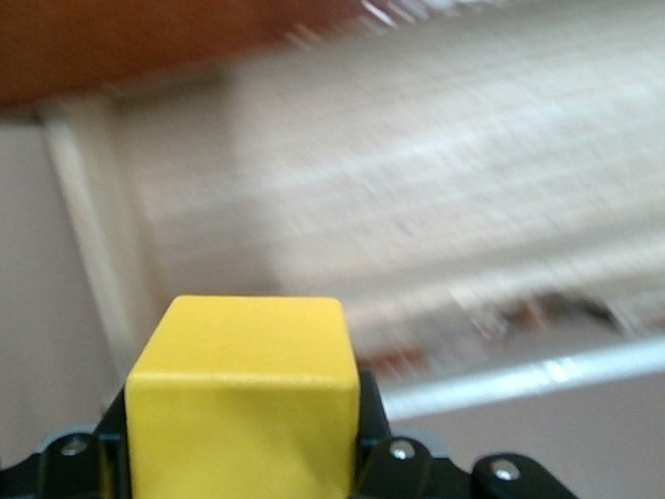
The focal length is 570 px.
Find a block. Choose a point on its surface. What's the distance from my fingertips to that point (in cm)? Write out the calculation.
Where the fingertips would meet: pixel (257, 400), depth ~ 16.4 cm
Block: pixel (243, 385), depth ~ 11.8 cm
Ahead = object depth - fingertip depth = 11.8 - 16.4 = -4.6 cm
Right of the fingertips ~ 0.0 cm
Down from the fingertips ~ -2.0 cm
Distance = sqrt(ahead**2 + right**2 + down**2) = sqrt((-4.6)**2 + 0.0**2 + (-2.0)**2) = 5.0 cm
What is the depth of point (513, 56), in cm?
24.5
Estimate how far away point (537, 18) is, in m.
0.242
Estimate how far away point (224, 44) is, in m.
0.165
